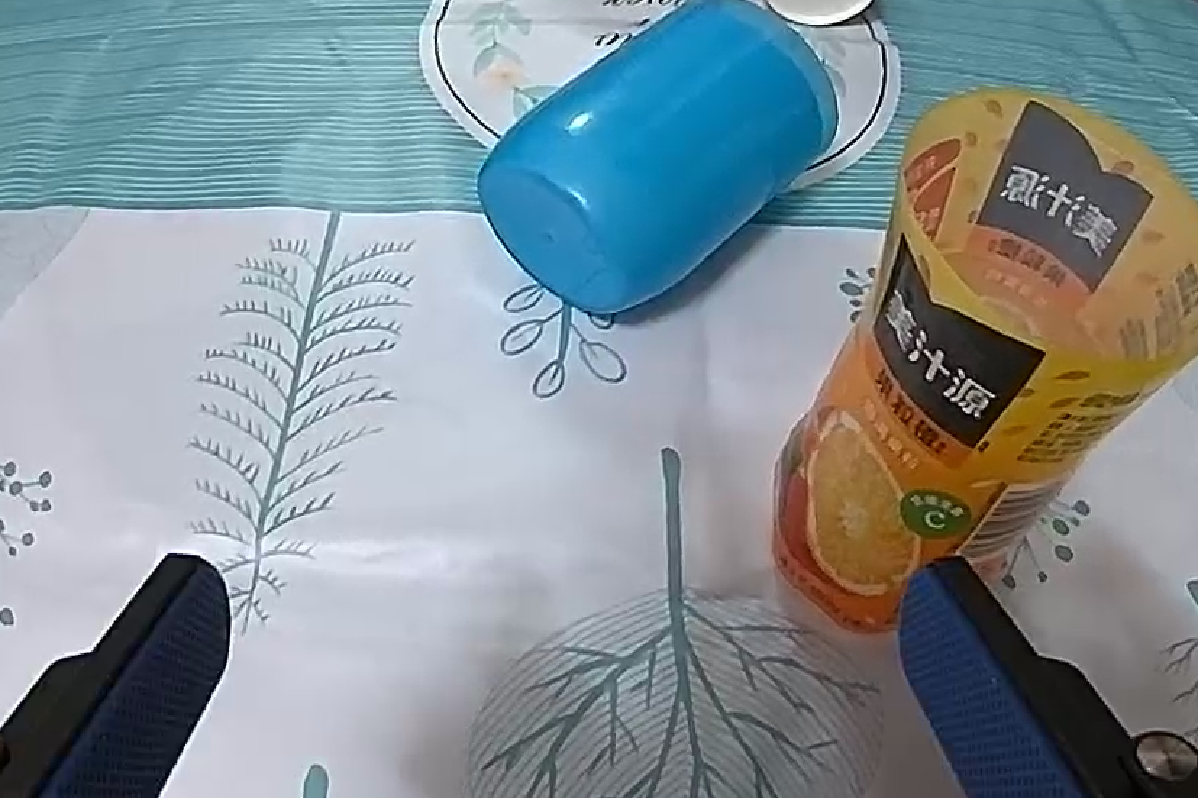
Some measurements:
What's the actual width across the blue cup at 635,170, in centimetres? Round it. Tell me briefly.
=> For the blue cup at 635,170, the width is 6 cm.
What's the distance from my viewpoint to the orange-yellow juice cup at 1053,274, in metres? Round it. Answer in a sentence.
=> The estimated depth of the orange-yellow juice cup at 1053,274 from the camera is 0.16 m.
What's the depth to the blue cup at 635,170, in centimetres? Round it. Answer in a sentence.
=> Seen from the camera, the blue cup at 635,170 lies at a depth of 24 cm.
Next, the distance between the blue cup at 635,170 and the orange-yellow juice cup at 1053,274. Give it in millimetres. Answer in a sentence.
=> The 3D distance between the blue cup at 635,170 and the orange-yellow juice cup at 1053,274 comes to 114 mm.
